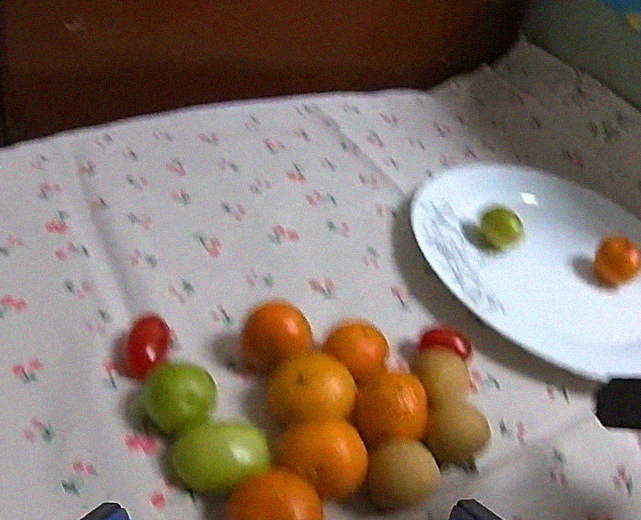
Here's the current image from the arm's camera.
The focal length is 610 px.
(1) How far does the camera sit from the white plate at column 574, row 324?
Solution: approximately 31.8 cm
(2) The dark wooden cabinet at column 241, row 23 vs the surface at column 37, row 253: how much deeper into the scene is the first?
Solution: approximately 14.8 cm
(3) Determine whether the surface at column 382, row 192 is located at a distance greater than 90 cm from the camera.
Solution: no
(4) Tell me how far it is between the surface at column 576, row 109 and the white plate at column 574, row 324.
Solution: approximately 21.9 cm
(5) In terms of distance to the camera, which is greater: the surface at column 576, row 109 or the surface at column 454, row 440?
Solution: the surface at column 576, row 109
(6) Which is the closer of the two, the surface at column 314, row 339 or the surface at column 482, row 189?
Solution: the surface at column 314, row 339
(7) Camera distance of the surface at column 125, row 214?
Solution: approximately 33.3 cm
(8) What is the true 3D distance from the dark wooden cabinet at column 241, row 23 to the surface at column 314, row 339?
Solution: approximately 28.5 cm
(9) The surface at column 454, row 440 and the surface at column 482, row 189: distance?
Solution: approximately 22.0 cm
